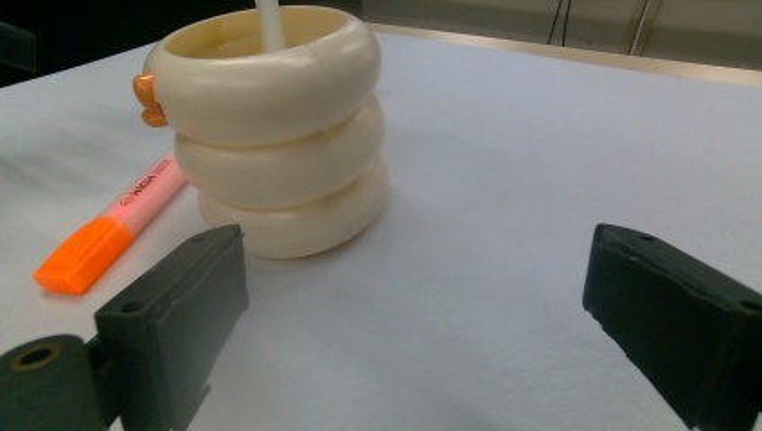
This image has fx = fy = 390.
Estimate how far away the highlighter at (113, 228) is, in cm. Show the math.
Real size ≈ 2.2 cm
Opposite edges: (99, 215), (129, 244)
Apparent size = √((129 - 99)² + (244 - 215)²) = 42 px
Distance from the camera = focal length · real size / apparent size = 390 · 2.2 / 42 = 20.4 cm
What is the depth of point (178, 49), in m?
0.17
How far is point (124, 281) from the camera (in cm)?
19.3
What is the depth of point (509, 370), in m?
0.14
